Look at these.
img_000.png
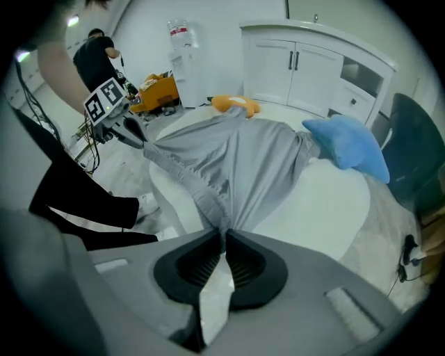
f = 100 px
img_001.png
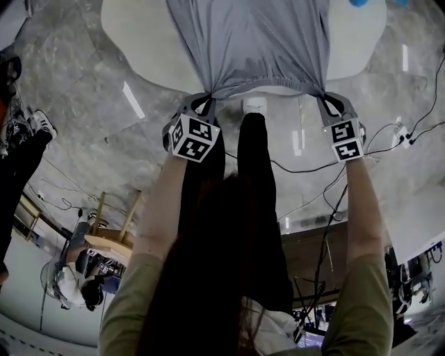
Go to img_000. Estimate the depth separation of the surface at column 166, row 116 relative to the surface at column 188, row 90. Approximately 19.8 cm.
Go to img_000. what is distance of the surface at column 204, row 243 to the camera Approximately 7.8 cm.
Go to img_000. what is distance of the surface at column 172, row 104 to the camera Approximately 136.5 cm.
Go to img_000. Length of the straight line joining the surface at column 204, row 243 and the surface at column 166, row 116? Approximately 179.8 cm.
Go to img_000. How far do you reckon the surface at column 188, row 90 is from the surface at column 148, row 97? Approximately 61.1 cm.
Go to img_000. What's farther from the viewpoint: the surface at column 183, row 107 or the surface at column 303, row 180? The surface at column 183, row 107.
